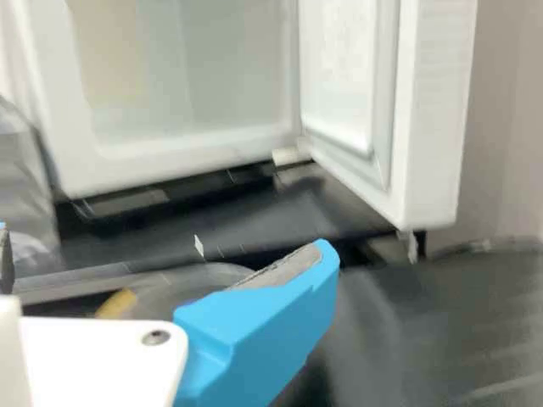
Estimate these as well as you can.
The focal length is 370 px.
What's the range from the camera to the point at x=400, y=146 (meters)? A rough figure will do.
Somewhere near 0.25 m.

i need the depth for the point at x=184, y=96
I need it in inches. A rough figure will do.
The point at x=184, y=96 sits about 20 in away.

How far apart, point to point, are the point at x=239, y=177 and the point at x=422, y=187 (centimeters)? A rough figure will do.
I get 24 cm.

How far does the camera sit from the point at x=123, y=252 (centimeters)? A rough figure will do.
32 cm or so.

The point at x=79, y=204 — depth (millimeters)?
It's about 349 mm away.

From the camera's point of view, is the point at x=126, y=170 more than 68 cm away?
no

